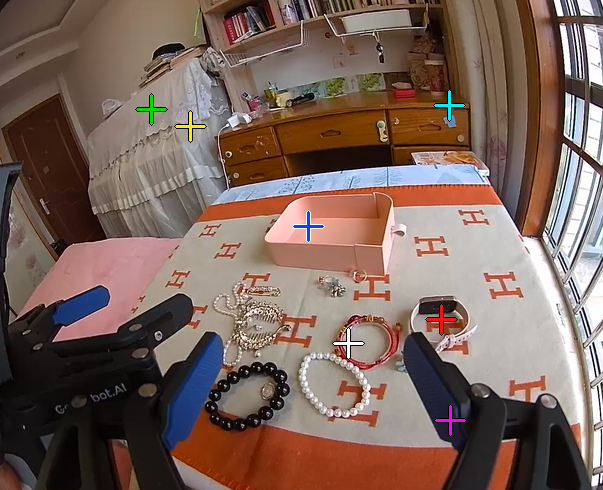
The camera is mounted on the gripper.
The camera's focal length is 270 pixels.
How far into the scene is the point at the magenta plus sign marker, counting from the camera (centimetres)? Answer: 6.0 cm
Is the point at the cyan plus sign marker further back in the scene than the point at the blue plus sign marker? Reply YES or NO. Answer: YES
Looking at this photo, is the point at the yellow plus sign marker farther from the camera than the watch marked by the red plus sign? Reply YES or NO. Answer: YES
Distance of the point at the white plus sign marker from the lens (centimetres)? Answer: 27.2 cm
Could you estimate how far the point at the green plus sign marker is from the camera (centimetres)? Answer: 132.0 cm
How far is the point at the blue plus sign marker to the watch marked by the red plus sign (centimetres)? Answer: 27.6 cm
